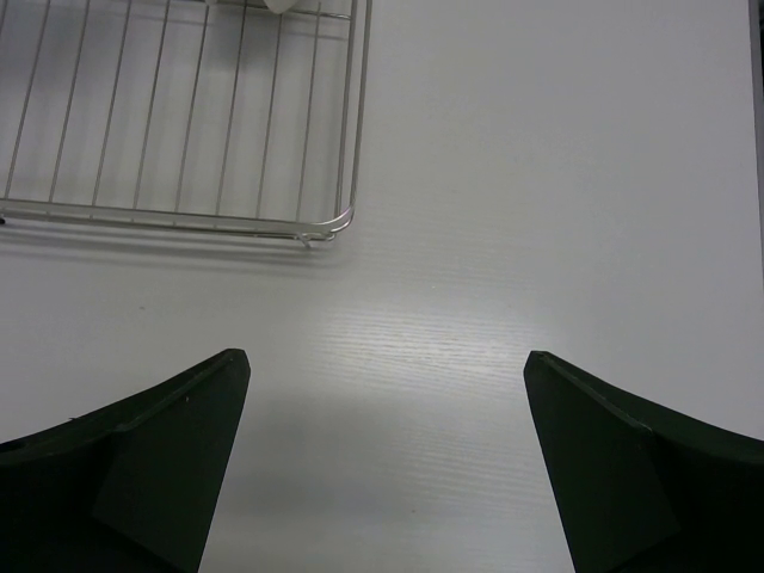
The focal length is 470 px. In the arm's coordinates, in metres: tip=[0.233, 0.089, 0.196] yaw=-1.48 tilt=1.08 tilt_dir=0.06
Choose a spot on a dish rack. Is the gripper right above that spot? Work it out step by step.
Dish rack: pixel (155, 114)
Spot straight below the gripper: (370, 383)
Error right in the picture ≈ -0.174 m
Error up in the picture ≈ 0.216 m
Picture right, in the arm's axes = (cos(yaw), sin(yaw)) = (cos(-1.48), sin(-1.48)) = (0.091, -0.996)
Picture up, in the arm's axes = (-sin(yaw), cos(yaw)) = (0.996, 0.091)
Move = error right × picture right + error up × picture up = -0.174 × (0.091, -0.996) + 0.216 × (0.996, 0.091) = (0.199, 0.193) m
New position = tip + move = (0.233, 0.089) + (0.199, 0.193) = (0.432, 0.282) m
Distance to move = √(0.199² + 0.193²) = 0.277 m
Lined up (within 0.02 m)? 0.277 ≥ 0.02, so no
